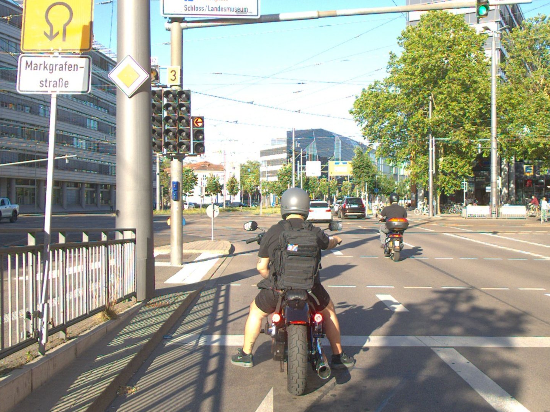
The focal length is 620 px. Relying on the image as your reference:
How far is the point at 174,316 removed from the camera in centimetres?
760

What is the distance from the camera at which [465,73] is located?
59918 mm

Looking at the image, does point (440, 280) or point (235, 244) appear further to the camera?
point (235, 244)

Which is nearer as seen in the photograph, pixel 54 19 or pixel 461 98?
pixel 54 19

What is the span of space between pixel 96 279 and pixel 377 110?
6161 cm

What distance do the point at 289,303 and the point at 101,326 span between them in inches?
96.8

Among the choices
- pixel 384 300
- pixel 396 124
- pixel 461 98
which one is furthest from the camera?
pixel 396 124

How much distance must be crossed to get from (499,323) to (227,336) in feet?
25.2

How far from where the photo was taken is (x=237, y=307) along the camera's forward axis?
28.7ft

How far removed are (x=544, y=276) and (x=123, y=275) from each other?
9.17 meters

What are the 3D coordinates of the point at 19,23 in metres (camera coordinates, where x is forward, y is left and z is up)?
(5.22, 2.14, 1.46)

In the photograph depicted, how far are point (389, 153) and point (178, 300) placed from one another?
6130 centimetres

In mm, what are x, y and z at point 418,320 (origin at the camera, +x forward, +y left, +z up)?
(7976, -1863, -1414)

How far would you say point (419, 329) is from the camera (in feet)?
24.2

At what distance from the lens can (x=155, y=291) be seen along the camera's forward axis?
8.84 meters

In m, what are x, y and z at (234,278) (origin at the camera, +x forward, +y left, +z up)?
(12.05, 0.80, -1.34)

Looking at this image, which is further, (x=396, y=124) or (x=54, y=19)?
(x=396, y=124)

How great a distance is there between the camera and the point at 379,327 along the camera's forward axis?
7.48m

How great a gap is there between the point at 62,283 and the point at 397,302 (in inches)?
221

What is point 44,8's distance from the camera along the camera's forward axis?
17.4ft

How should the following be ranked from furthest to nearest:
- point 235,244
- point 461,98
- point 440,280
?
point 461,98 > point 235,244 > point 440,280

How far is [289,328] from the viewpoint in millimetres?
4893

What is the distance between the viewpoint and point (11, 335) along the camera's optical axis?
4.54 m
